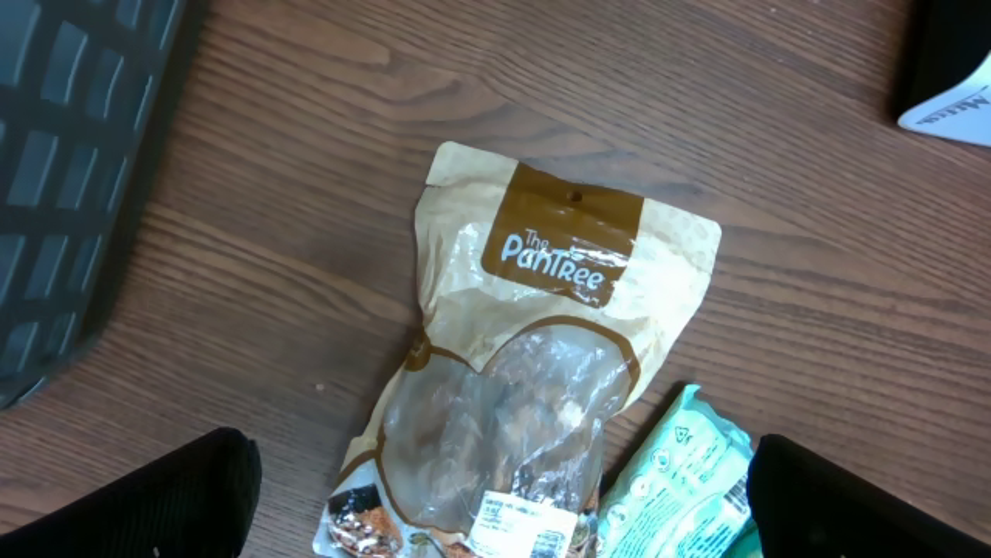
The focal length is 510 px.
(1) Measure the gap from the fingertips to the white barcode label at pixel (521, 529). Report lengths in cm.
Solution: Roughly 17.8 cm.
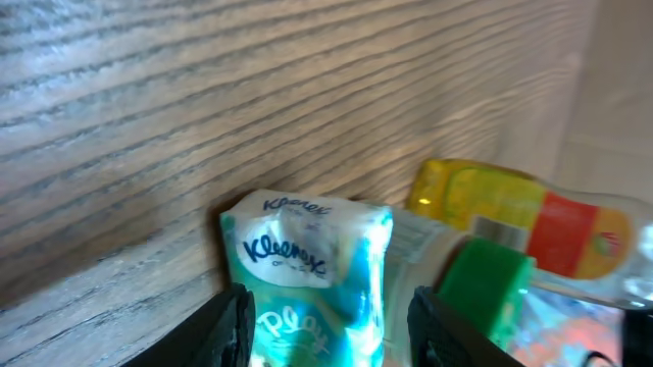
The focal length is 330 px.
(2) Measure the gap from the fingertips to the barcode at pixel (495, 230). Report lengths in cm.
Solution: Roughly 14.2 cm.
